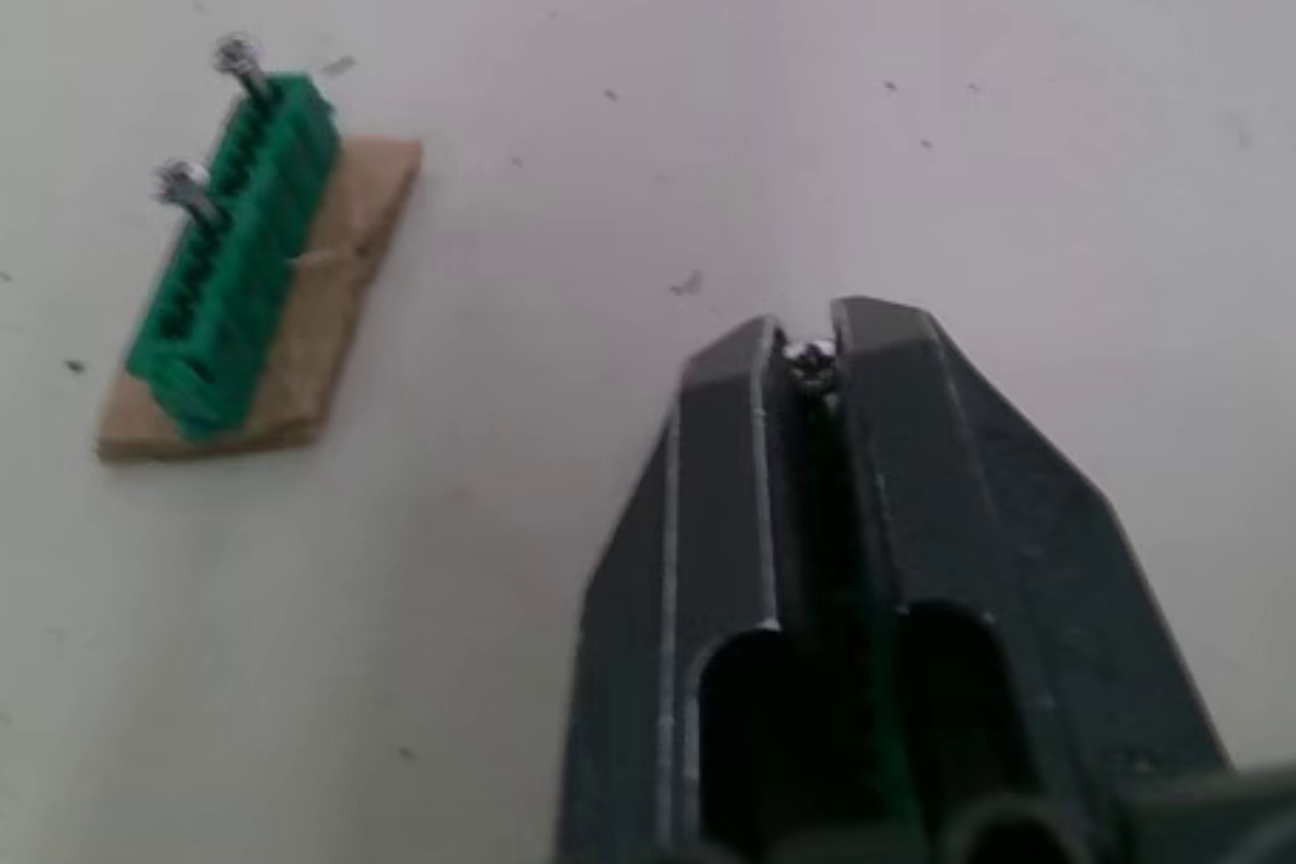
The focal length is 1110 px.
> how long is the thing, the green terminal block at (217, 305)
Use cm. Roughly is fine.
Around 4cm
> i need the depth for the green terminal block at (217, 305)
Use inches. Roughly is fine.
Around 4in
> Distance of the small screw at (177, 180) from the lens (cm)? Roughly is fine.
Around 12cm
